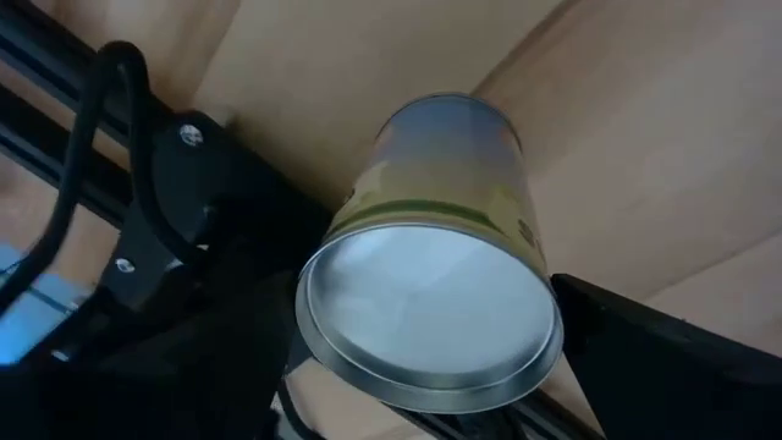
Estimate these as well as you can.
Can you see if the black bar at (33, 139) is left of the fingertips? yes
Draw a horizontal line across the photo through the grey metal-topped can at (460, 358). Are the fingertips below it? No.
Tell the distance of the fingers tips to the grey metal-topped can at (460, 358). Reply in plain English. Straight-line range from the fingertips to the grey metal-topped can at (460, 358): 2.3cm.
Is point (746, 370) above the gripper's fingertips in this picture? No.
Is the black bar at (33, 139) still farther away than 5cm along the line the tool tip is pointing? yes
